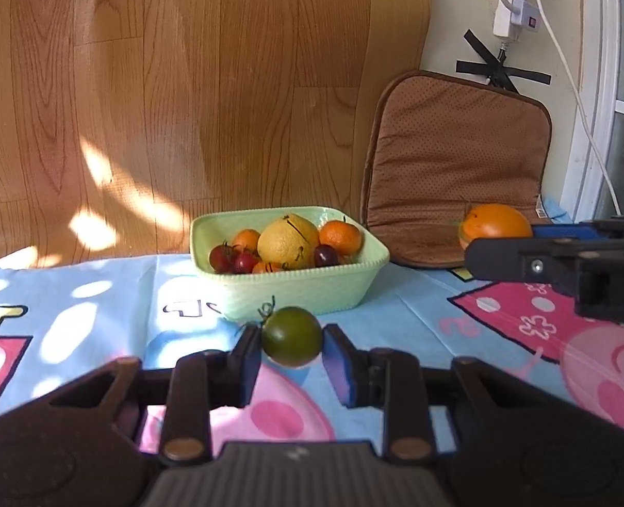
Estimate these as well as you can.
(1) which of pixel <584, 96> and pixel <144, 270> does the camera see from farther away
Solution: pixel <584, 96>
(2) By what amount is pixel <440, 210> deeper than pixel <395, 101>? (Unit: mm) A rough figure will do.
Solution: 93
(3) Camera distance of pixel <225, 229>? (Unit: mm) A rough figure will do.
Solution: 443
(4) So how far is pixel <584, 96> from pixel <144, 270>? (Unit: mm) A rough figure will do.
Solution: 830
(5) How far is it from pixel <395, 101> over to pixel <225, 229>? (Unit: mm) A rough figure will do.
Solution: 280
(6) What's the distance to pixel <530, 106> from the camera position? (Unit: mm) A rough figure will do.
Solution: 553
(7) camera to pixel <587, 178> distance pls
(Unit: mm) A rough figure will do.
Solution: 623
